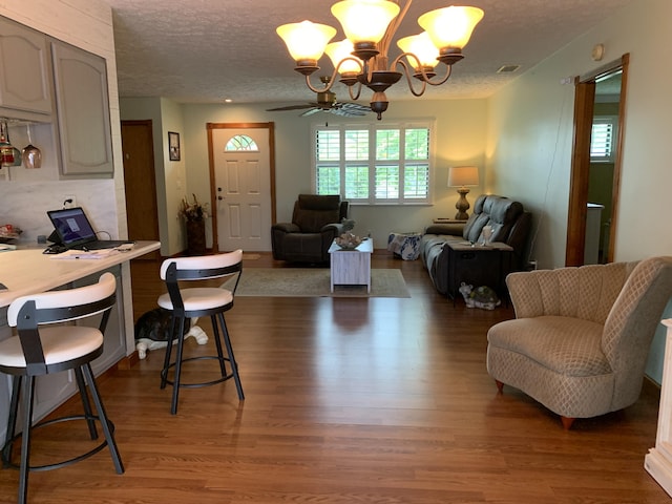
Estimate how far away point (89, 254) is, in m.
2.646
